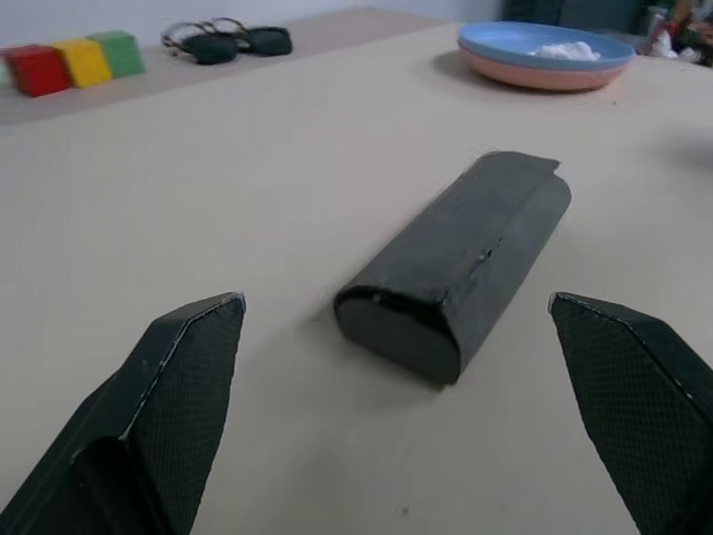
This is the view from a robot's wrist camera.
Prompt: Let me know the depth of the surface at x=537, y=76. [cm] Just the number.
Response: 43.9

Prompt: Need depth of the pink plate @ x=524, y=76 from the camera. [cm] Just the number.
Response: 44.5

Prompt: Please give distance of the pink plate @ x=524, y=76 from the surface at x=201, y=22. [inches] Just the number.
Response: 19.0

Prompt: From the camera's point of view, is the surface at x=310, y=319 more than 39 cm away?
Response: No.

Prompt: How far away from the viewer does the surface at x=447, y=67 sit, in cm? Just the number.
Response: 52.6

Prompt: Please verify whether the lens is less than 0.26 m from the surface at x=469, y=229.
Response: Yes.

